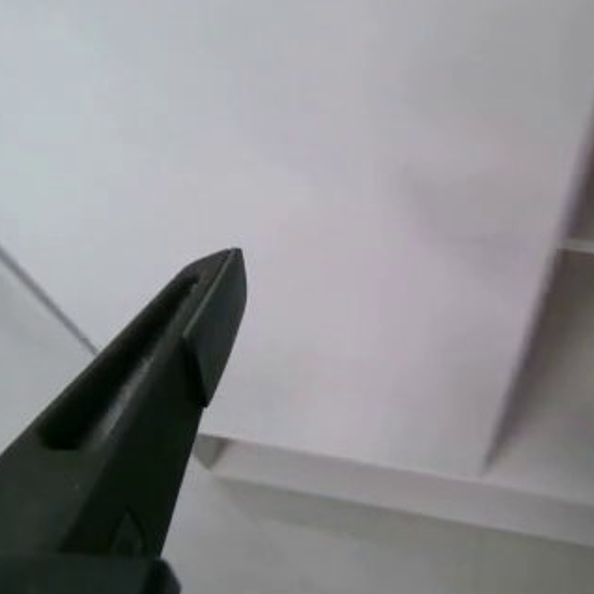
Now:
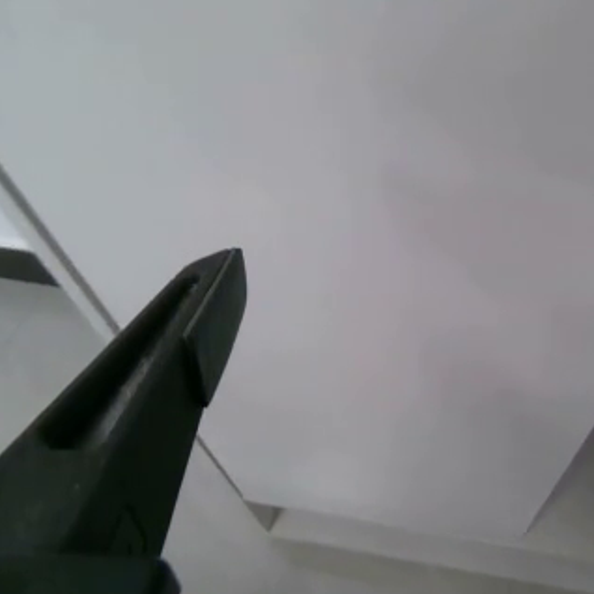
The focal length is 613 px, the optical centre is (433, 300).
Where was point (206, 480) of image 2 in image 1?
hidden
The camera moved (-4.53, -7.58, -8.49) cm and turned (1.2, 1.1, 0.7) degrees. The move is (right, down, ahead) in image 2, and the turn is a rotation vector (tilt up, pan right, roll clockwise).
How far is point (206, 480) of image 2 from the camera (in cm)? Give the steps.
Match in image 1: hidden, so can't triangulate
Depth: about 72.5 cm
